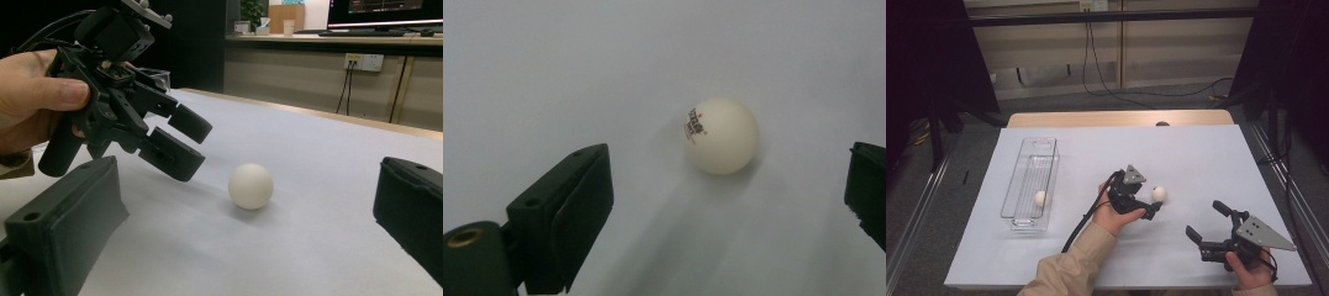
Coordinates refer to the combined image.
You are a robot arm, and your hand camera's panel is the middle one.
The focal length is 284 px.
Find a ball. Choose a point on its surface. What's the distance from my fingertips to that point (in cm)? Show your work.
Where the fingertips would meet: at (725, 158), depth ≈ 11.4 cm
Ball: at (722, 136), depth ≈ 13.1 cm
Ahead = object depth - fingertip depth = 13.1 - 11.4 = 1.7 cm
Right of the fingertips ≈ 0.0 cm
Down from the fingertips ≈ -0.9 cm
Straight-line distance = sqrt(ahead^2 + right^2 + down^2) = sqrt(1.7^2 + 0.0^2 + (-0.9)^2) = 1.9 cm
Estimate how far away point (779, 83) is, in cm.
20.7
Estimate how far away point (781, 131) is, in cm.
18.1
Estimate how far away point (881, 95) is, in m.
0.210
